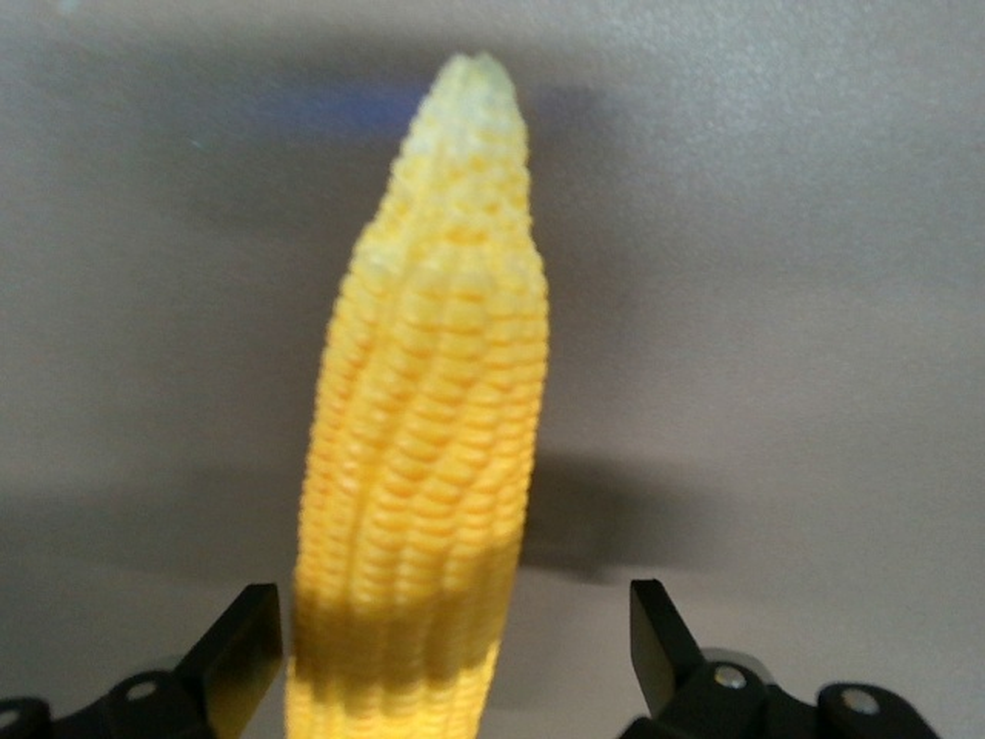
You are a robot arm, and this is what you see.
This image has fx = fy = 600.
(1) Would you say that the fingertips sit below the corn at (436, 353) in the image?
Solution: Yes.
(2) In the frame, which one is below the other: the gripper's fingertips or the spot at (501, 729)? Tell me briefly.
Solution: In the frame, the spot at (501, 729) is below the gripper's fingertips.
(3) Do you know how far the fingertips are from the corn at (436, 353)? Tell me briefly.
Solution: Measured at the fingertips, my distance to the corn at (436, 353) is 9.5 cm.
